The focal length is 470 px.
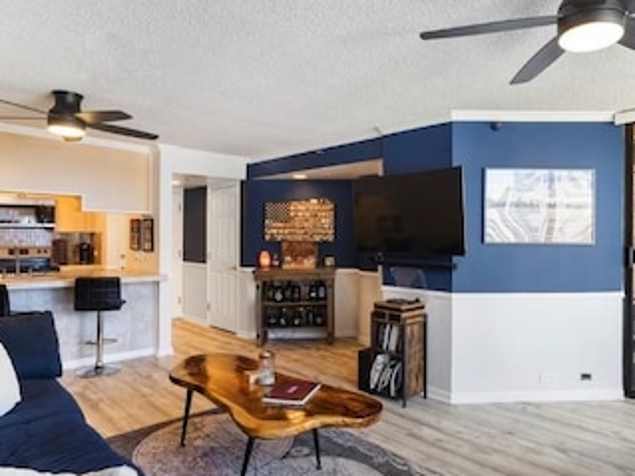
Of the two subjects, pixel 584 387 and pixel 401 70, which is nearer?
pixel 401 70

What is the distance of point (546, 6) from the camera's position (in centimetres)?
204

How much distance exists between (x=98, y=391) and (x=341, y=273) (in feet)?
10.3

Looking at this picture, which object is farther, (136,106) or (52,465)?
(136,106)

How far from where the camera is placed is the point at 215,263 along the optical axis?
23.1 feet

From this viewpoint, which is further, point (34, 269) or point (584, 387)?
point (34, 269)

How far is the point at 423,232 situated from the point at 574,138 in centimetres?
151

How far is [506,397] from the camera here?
3752 mm

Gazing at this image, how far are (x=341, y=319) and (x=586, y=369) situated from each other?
10.9 ft

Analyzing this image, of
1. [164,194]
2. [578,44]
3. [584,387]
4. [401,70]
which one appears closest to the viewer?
[578,44]

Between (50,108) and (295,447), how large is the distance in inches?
128

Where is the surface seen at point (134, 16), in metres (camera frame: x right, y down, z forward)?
(-0.85, -1.07, 2.42)

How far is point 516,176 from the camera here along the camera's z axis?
3.80 m

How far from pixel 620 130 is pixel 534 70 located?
206 cm

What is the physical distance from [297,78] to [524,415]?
300 centimetres

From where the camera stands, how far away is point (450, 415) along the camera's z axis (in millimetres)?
3536

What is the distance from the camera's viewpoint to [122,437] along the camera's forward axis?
10.8ft

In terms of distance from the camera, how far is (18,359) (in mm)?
2842

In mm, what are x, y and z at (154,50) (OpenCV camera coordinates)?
(-895, -1068, 2847)

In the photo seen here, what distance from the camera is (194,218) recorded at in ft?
24.6

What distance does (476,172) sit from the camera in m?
3.86

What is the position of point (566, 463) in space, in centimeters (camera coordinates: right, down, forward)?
(153, 137, 264)

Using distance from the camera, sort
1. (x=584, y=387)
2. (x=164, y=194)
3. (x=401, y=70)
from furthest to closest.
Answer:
1. (x=164, y=194)
2. (x=584, y=387)
3. (x=401, y=70)
